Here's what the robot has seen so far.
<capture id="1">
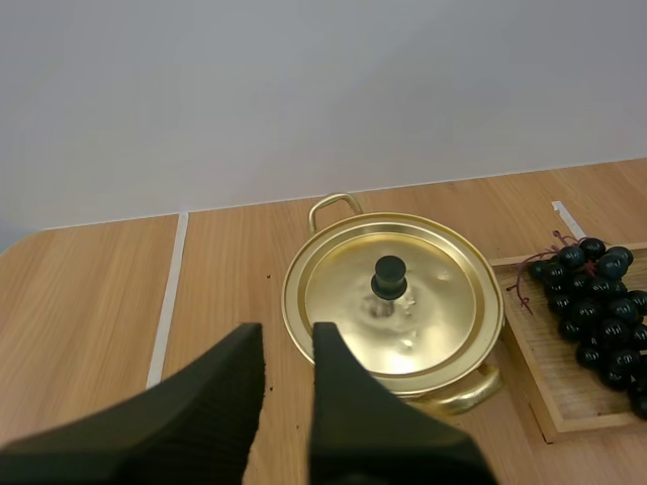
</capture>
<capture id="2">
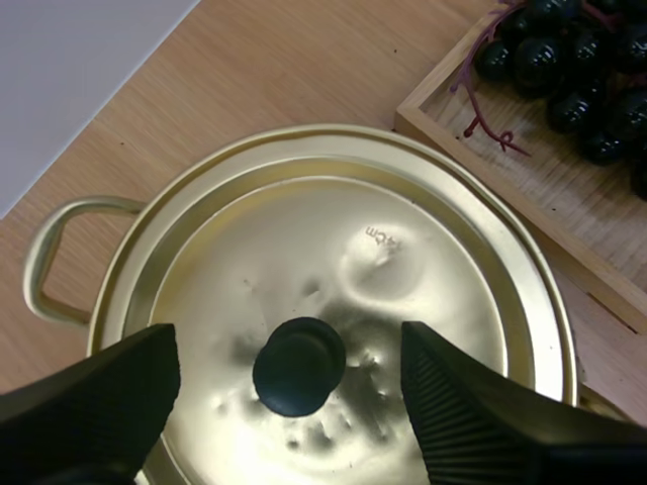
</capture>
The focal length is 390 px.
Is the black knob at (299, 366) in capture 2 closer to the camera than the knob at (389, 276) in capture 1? yep
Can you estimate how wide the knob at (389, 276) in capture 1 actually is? ~2.6 cm
